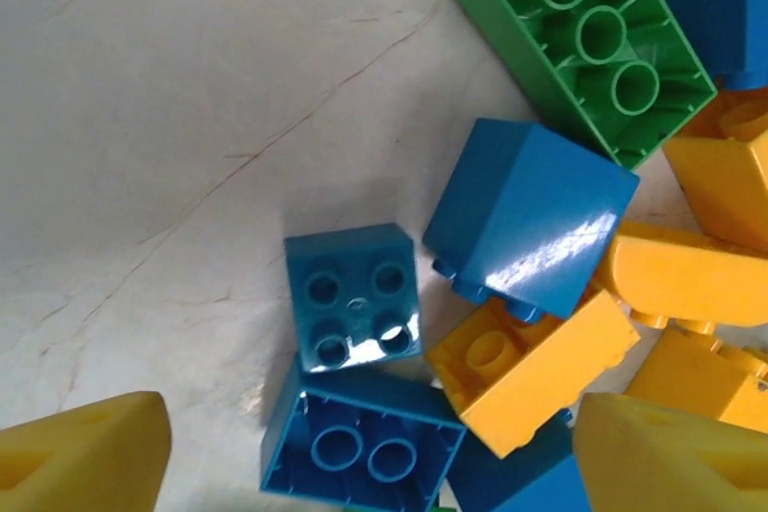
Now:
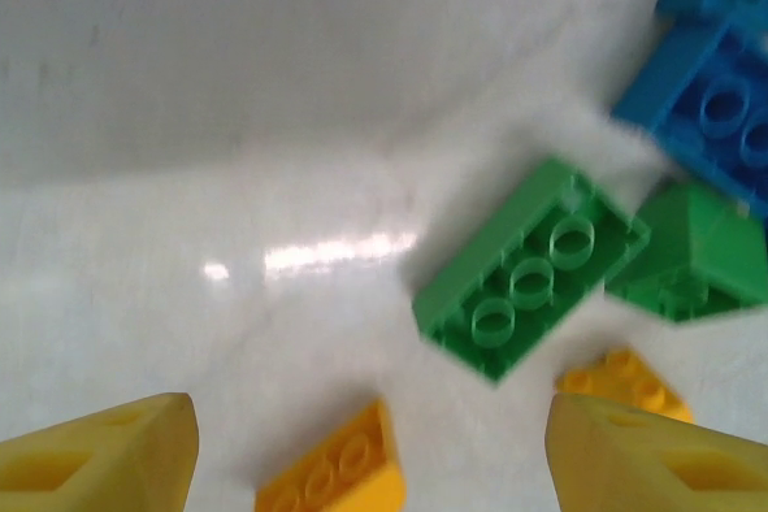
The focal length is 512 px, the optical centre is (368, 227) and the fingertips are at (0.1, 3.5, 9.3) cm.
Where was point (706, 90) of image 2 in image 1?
[313, 436]
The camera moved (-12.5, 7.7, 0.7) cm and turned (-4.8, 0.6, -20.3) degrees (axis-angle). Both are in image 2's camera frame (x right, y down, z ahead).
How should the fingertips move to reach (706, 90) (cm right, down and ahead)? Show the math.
In image 1: (313, 436)
Lens distortion: small
Corrected for the turn = (313, 436) rotated by (4.8, -0.6, 20.3) degrees = (249, 357)
Shift in x = 249 - 706 = -457 px
Pixels from centre = 249 - 368 = -119 px
Depth = (focal length * move right - pixels from centre * move ahead) / shift = (512 * (-12.5) - (-119) * 0.7) / (-457) = (-6400 - (-83.3)) / (-457) = -6316.7 / (-457) = 13.8 cm
Right of the camera = (x - centre x) * depth / focal length = (706 - 368) * 13.8 / 512 = 9.1 cm
Down from the camera = (y - centre y) * depth / focal length = (90 - 227) * 13.8 / 512 = -3.7 cm
From the fingertips = (right, down, depth) - fingertips = (9.1, -3.7, 13.8) - (0.1, 3.5, 9.3) = (9.0, -7.2, 4.5) cm
Between the fingers? no
